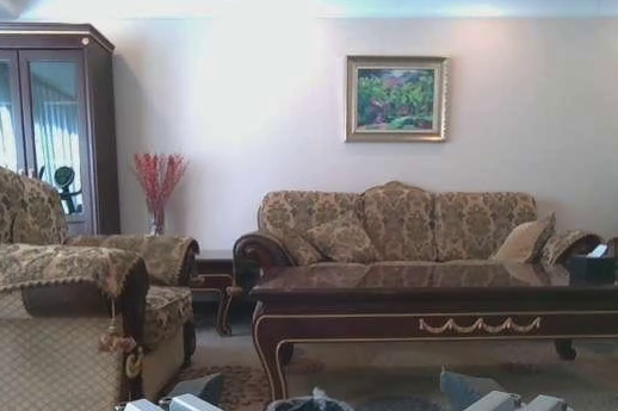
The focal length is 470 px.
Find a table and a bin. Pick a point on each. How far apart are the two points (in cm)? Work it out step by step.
Table: at (475, 305), depth ≈ 171.1 cm
Bin: at (310, 409), depth ≈ 129.9 cm
Difference in the image plane ≈ 65.6 cm
Depth difference = 171.1 - 129.9 = 41.2 cm
Distance = √(difference in the image plane² + depth difference²) = √(65.6² + 41.2²) = 77.5 cm
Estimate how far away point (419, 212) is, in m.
3.45
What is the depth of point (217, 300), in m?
3.65
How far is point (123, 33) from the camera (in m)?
3.54
